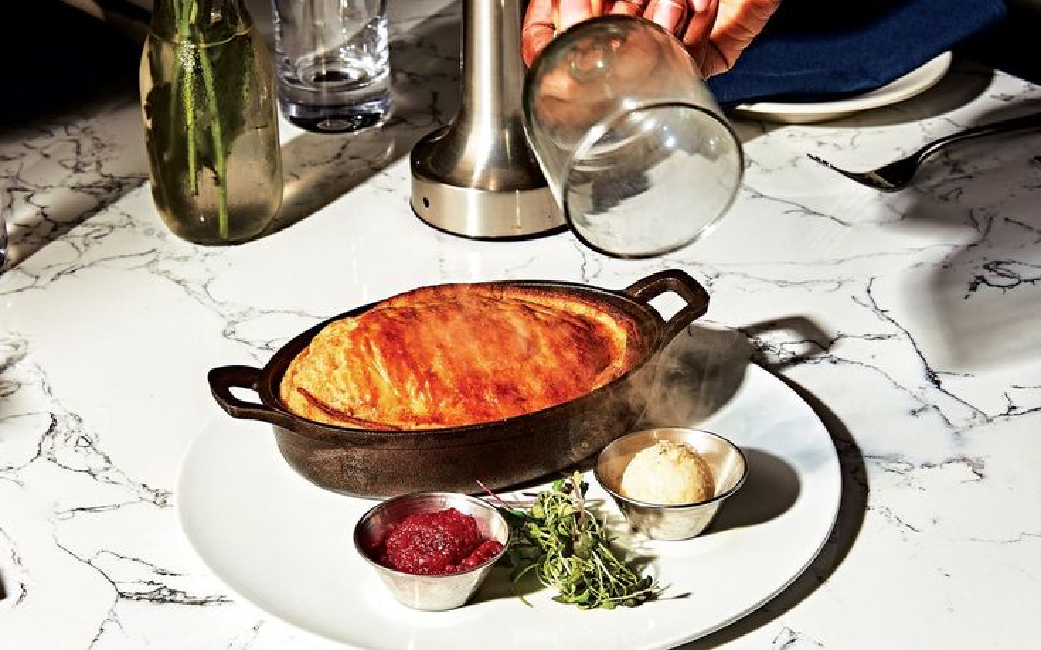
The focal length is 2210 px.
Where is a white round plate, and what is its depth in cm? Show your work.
Position in the image: (856, 101)
Edges: (740, 115), (946, 72)
Span in pixels = √((946 − 740)² + (115 − 72)²) = 210 px
Actual span ≈ 12.9 cm
Depth = focal length × actual span / span in pixels = 2210 × 12.9 / 210 = 135.8 cm
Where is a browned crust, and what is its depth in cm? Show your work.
Position in the image: (459, 357)
Edges: (281, 385), (638, 332)
Span in pixels = √((638 − 281)² + (385 − 332)²) = 361 px
Actual span ≈ 16.1 cm
Depth = focal length × actual span / span in pixels = 2210 × 16.1 / 361 = 98.6 cm
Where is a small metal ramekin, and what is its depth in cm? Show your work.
Position in the image: (429, 584)
Edges: (354, 543), (503, 552)
Span in pixels = √((503 − 354)² + (552 − 543)²) = 149 px
Actual span ≈ 6.2 cm
Depth = focal length × actual span / span in pixels = 2210 × 6.2 / 149 = 92.0 cm
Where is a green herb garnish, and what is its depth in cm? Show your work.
Position in the image: (572, 551)
Edges: (504, 509), (633, 606)
Span in pixels = √((633 − 504)² + (606 − 509)²) = 161 px
Actual span ≈ 6.7 cm
Depth = focal length × actual span / span in pixels = 2210 × 6.7 / 161 = 92.0 cm
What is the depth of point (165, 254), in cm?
122.4
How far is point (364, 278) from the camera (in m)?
1.197
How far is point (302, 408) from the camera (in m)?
0.965
